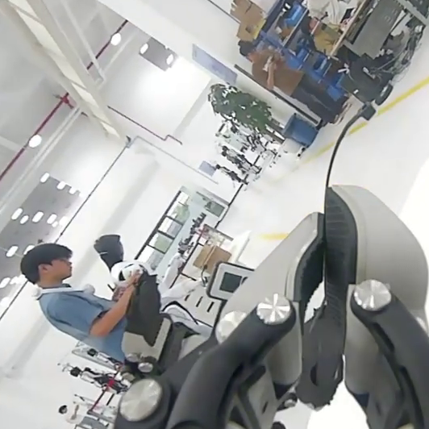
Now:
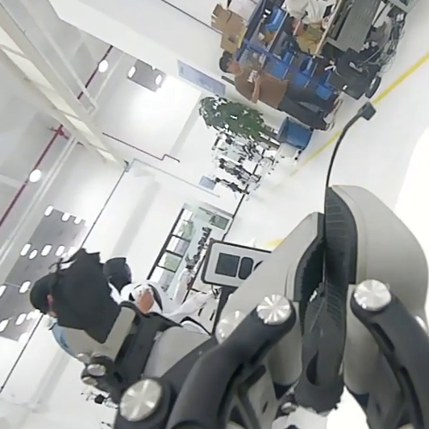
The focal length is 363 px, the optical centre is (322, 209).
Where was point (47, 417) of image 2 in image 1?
[20, 383]
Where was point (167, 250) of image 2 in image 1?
[159, 230]
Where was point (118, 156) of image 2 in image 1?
[121, 131]
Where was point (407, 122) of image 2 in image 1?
[413, 134]
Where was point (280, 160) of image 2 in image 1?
[282, 154]
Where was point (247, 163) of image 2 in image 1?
[249, 153]
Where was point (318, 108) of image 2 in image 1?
[328, 108]
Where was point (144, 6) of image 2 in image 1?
out of view
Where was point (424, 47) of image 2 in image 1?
out of view
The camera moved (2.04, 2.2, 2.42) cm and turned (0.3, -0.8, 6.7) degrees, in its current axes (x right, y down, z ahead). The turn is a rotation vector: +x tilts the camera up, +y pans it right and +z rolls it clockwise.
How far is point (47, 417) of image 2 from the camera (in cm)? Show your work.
In image 1: (20, 383)
Lens distortion: small
Corrected for the turn = (20, 383) rotated by (-0.3, 0.8, -6.7) degrees = (50, 417)
Disparity in x = 50 - 47 = 3 px, too small to triangulate
Depth ≈ 582.5 cm
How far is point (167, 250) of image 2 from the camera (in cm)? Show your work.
In image 1: (159, 230)
Lens distortion: small
Corrected for the turn = (159, 230) rotated by (-0.3, 0.8, -6.7) degrees = (169, 250)
Disparity in x = 169 - 167 = 2 px, too small to triangulate
Depth ≈ 676.2 cm
